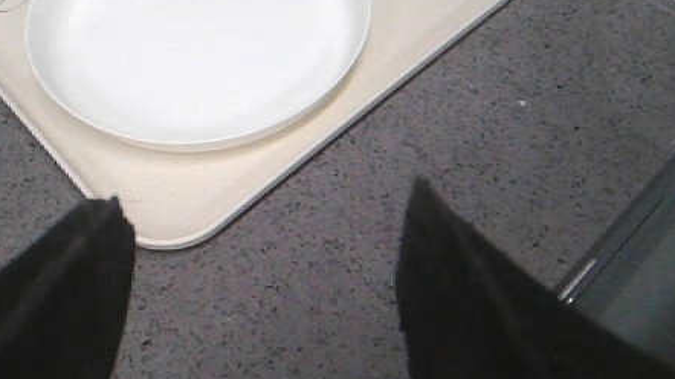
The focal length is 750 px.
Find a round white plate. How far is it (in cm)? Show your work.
Position in the image: (197, 22)
Opposite edges: (28, 23), (368, 23)
Apparent size = 368 - 28 = 340 px
Real size ≈ 18.1 cm
Depth = focal length · real size / apparent size = 750 · 18.1 / 340 = 39.9 cm
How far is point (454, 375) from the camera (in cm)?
9.6
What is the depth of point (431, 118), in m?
0.370
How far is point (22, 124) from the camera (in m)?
0.382
